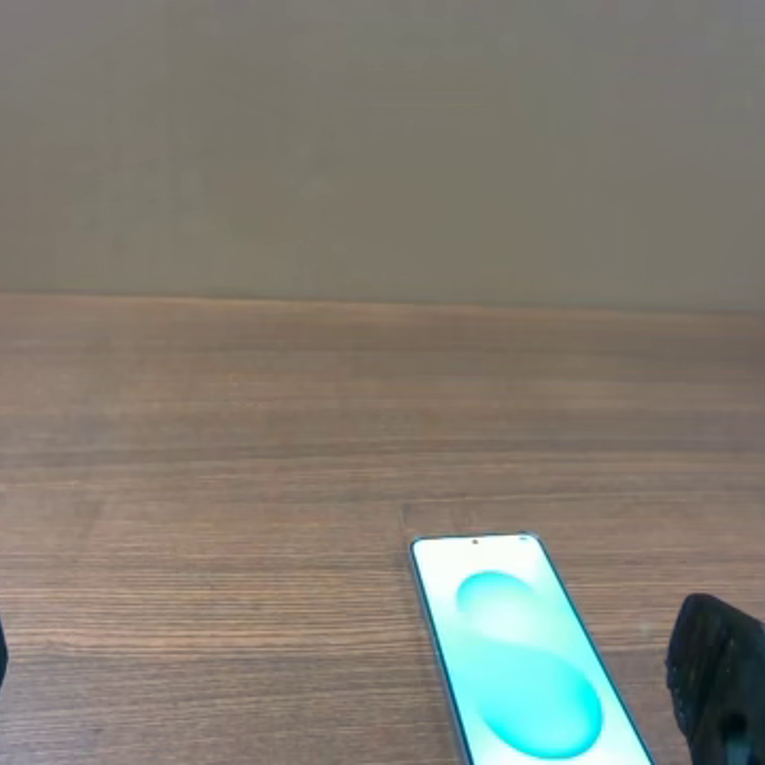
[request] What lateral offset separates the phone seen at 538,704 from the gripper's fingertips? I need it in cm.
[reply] Right: 7.7 centimetres
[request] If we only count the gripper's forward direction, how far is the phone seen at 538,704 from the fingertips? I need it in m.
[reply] 0.120 metres
